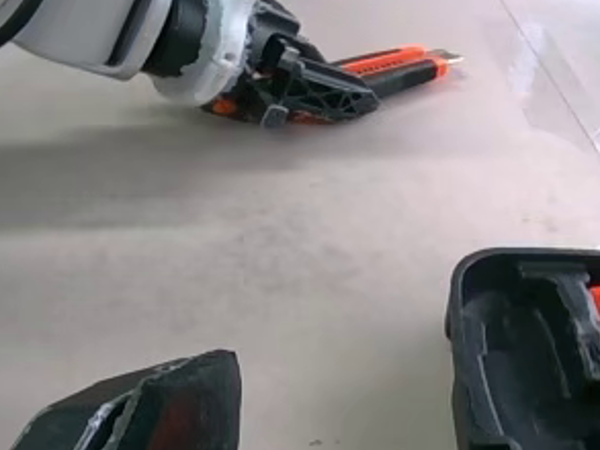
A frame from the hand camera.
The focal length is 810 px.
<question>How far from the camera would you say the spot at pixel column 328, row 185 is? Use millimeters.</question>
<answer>402 millimeters</answer>
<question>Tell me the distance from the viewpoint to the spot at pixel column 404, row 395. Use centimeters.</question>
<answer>30.1 centimeters</answer>
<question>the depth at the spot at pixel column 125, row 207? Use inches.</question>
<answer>14.8 inches</answer>
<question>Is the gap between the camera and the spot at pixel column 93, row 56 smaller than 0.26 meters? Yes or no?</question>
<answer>No</answer>
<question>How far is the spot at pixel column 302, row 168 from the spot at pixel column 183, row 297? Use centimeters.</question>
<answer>10.7 centimeters</answer>
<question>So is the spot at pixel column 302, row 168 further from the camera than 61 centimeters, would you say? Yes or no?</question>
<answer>No</answer>
